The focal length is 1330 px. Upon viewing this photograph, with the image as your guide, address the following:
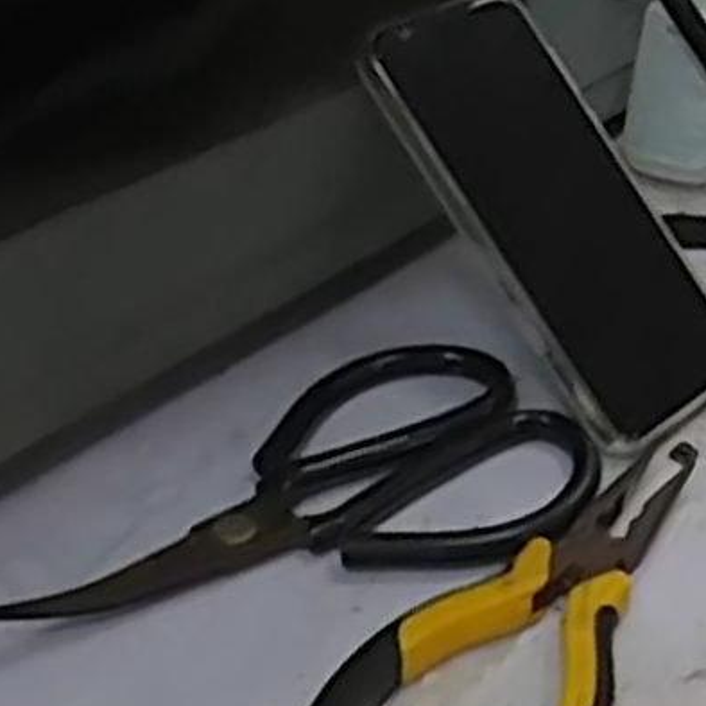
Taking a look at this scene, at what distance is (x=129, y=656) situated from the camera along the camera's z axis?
36.0cm

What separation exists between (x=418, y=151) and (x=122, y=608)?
173 mm

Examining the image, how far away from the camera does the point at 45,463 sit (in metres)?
0.438

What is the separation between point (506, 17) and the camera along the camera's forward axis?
1.551ft

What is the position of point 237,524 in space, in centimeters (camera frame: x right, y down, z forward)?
(-3.2, 4.9, 39.0)

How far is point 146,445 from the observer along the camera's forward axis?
44.4 cm

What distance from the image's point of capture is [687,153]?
574 mm

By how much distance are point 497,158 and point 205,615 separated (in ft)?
0.580

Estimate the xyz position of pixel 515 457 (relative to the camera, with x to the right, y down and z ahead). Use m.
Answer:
(0.053, 0.034, 0.434)

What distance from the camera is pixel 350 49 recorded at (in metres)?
0.439

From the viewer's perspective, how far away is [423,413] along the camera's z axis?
0.441 metres

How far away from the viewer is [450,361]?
18.09 inches

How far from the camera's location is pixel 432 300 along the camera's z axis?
49.6 cm

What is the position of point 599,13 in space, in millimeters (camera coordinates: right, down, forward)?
(107, -148, 568)

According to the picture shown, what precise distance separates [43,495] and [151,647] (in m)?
0.079

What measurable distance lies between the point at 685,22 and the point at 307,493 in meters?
0.276

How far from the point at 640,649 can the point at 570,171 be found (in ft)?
0.568
